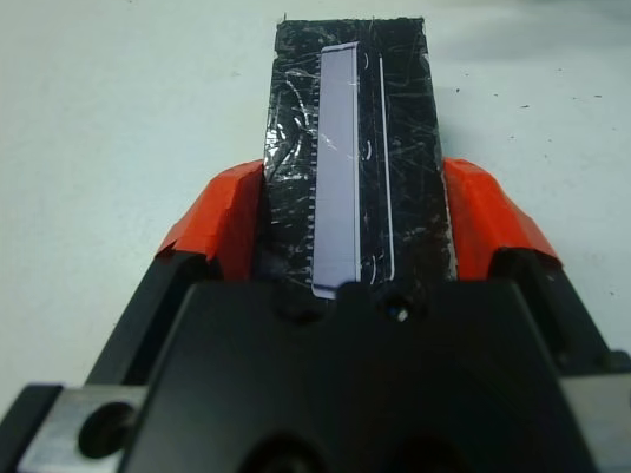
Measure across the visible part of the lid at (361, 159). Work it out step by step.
Real span ≈ 5.9 cm
Edges: (264, 161), (441, 159)
Apparent span = √((441 - 264)² + (161 - 159)²) = 177 px
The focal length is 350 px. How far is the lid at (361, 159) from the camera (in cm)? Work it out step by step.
Depth = focal length × real span / apparent span = 350 × 5.9 / 177 = 11.7 cm
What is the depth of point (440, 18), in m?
0.205
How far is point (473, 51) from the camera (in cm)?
18.8
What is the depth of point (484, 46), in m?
0.190
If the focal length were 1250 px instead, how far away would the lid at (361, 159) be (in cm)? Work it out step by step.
Depth = focal length × real span / apparent span = 1250 × 5.9 / 177 = 41.7 cm
